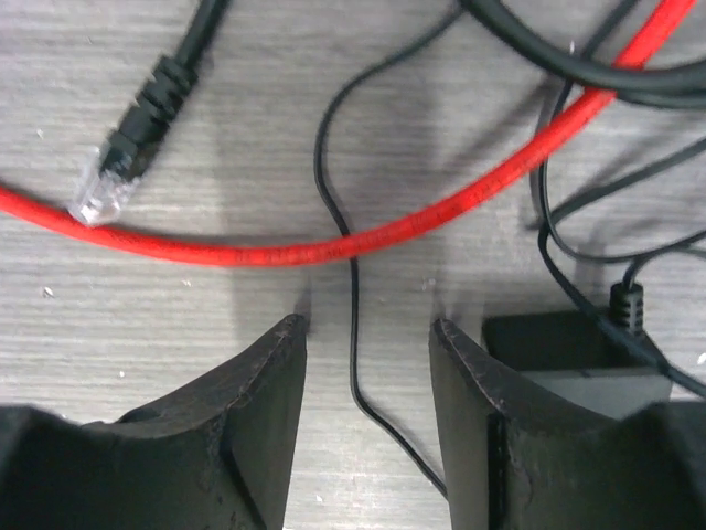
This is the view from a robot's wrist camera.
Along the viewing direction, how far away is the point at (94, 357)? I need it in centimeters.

About 16.1 centimetres.

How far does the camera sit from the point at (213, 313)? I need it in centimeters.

About 15.1 centimetres.

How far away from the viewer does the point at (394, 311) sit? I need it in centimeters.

About 14.7 centimetres.

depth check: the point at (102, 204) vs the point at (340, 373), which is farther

The point at (340, 373).

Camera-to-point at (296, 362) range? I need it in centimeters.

About 13.1 centimetres.

